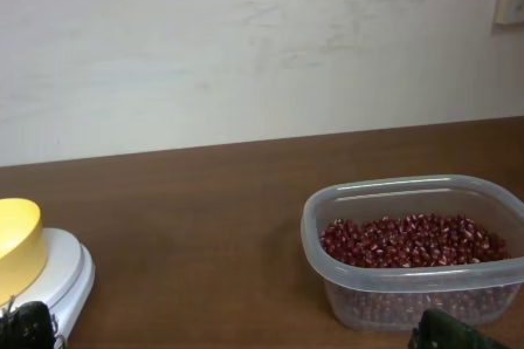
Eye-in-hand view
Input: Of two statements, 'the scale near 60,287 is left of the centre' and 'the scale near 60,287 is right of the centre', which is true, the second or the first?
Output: The first
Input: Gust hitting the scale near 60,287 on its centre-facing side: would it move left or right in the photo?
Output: Left
